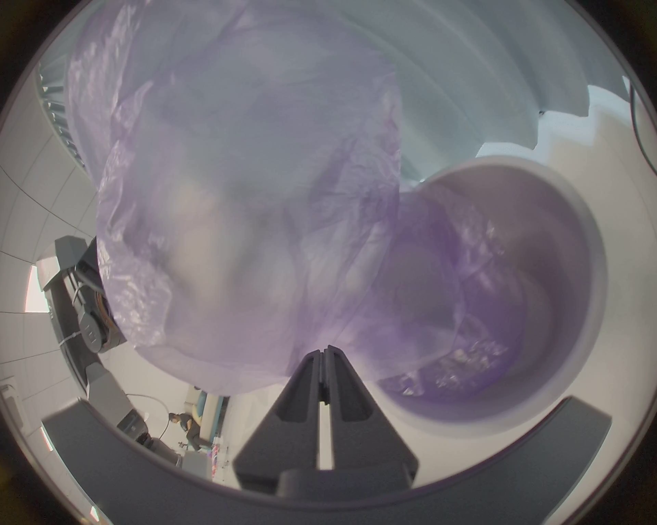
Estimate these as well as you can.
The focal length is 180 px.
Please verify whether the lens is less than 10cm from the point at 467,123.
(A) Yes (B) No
B
